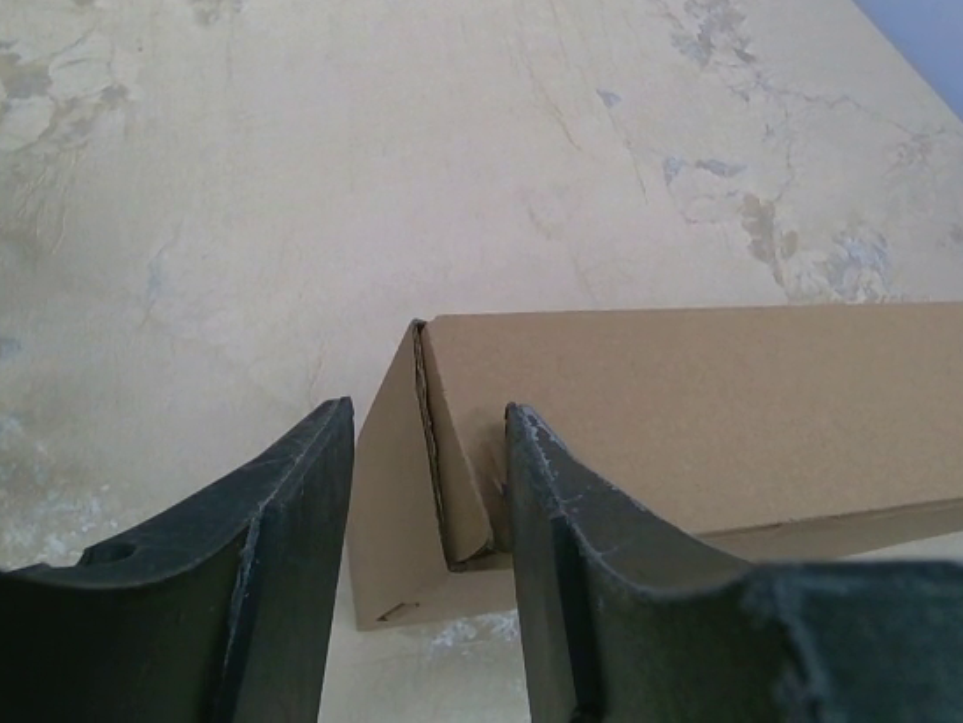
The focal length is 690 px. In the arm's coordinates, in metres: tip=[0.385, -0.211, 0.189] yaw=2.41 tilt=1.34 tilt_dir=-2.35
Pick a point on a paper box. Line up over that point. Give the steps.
Paper box: at (720, 408)
Going straight down, the gripper lands at: (415, 443)
Error right in the picture ≈ 0.076 m
Error up in the picture ≈ 0.010 m
Picture right, in the arm's axes = (cos(yaw), sin(yaw)) = (cos(2.41), sin(2.41)) = (-0.744, 0.668)
Picture up, in the arm's axes = (-sin(yaw), cos(yaw)) = (-0.668, -0.744)
Move = error right × picture right + error up × picture up = 0.076 × (-0.744, 0.668) + 0.010 × (-0.668, -0.744) = (-0.063, 0.043) m
Goal = tip + move = (0.385, -0.211) + (-0.063, 0.043) = (0.322, -0.168) m
Length of the move = √((-0.063)² + 0.043²) = 0.076 m
Lined up before moving (within 0.02 m)? 0.076 ≥ 0.02, so no
